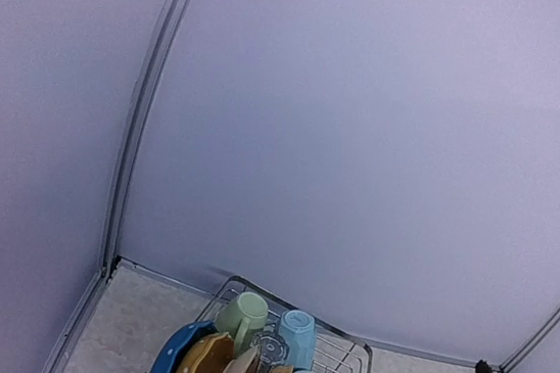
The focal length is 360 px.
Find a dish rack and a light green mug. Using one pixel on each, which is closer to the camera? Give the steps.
Dish rack: at (343, 358), depth ≈ 75.7 cm
Light green mug: at (241, 319), depth ≈ 56.5 cm
Depths: 56.5 < 75.7
Closer: light green mug
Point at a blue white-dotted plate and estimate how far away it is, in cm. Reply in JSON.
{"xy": [169, 360], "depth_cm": 36.0}
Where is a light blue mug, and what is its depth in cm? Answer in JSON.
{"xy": [298, 332], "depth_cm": 57.8}
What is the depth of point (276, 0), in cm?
47.2
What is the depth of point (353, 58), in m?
0.528
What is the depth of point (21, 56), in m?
0.189
